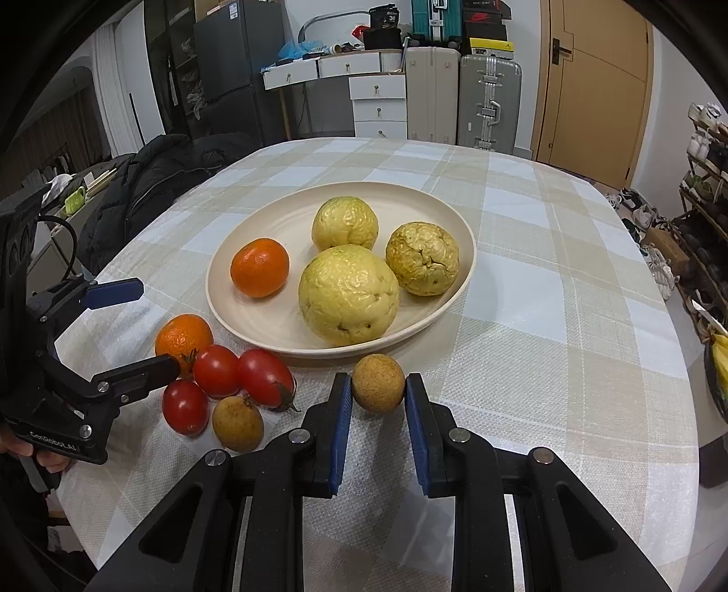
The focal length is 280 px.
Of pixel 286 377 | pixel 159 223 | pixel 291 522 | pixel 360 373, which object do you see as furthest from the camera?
pixel 159 223

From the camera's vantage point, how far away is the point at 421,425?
0.084 m

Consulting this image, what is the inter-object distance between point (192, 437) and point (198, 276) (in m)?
0.166

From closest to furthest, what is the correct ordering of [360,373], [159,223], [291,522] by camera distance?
[291,522], [360,373], [159,223]

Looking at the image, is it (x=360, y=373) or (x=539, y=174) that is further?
(x=539, y=174)

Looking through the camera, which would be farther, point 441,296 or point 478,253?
point 478,253

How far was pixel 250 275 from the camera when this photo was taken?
172 mm

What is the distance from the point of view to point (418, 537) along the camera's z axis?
0.321ft

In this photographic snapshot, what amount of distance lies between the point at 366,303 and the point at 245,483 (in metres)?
0.097

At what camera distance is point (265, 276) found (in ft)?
0.579

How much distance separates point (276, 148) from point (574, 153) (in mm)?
1790

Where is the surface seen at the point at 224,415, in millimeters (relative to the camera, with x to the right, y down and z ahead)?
(-75, 50, 116)

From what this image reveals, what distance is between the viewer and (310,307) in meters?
0.140

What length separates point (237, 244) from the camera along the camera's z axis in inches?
8.50

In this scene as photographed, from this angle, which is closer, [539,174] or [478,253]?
[478,253]

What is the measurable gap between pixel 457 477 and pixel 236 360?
0.129m

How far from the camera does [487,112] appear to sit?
100.8cm

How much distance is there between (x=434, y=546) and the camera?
0.308 feet

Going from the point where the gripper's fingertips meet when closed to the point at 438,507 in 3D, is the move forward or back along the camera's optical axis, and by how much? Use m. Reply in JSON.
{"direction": "back", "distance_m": 0.022}

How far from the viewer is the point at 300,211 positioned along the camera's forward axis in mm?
262

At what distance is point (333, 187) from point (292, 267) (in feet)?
0.359

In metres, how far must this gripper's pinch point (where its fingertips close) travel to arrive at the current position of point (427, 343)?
0.053

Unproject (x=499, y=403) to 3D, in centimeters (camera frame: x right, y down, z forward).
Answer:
(6.9, 4.9, 13.9)

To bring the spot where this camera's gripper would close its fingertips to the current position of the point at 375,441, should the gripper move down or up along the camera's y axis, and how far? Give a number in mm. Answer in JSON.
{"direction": "down", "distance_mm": 28}

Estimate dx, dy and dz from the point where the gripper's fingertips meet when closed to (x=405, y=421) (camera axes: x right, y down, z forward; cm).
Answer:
(1.4, 1.9, 0.8)

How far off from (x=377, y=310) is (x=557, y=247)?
0.211 meters

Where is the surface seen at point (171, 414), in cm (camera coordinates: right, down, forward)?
(-11.0, 5.3, 11.3)
